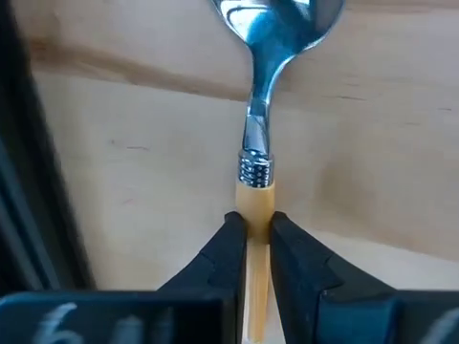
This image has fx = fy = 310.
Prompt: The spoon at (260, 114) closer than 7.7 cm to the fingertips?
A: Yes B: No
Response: A

